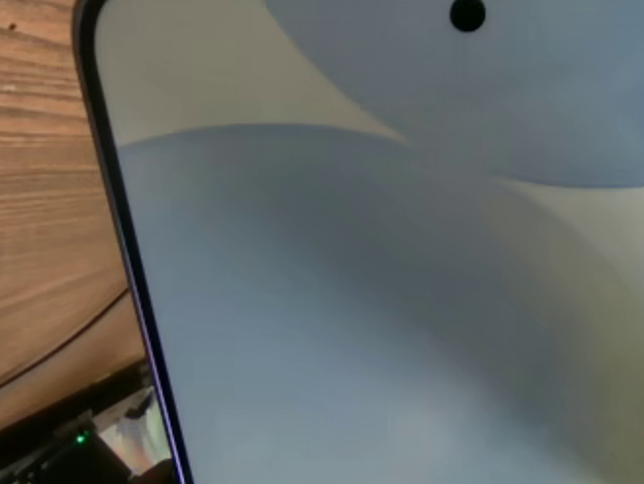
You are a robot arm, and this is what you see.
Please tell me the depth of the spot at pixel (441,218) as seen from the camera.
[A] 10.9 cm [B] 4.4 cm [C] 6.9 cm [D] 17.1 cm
C
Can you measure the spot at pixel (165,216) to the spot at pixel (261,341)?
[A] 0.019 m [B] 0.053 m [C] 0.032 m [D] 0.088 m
A
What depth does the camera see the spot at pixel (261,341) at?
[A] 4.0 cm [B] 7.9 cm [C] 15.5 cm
B
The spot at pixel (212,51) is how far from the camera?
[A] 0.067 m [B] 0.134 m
A
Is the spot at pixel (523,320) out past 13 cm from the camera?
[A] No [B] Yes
A
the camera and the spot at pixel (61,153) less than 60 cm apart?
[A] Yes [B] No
A
